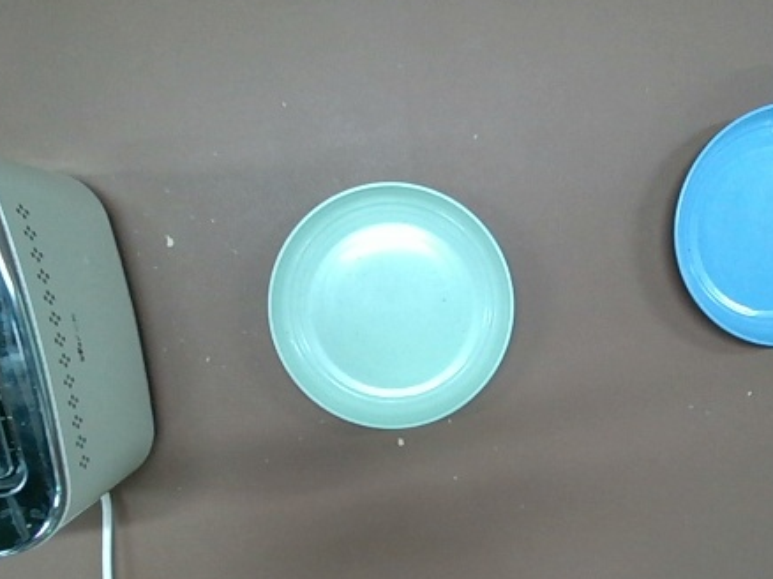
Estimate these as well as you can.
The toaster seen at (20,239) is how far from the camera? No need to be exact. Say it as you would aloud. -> Sixteen inches
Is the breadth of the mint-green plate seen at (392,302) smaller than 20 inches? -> Yes
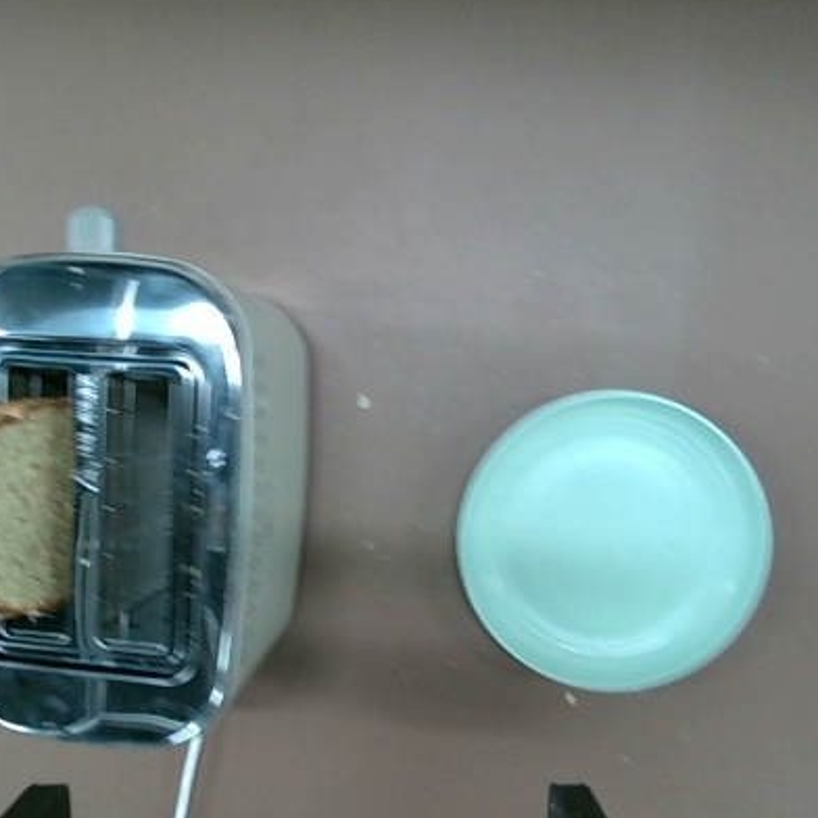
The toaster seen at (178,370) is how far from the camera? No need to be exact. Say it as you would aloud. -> Fifteen inches
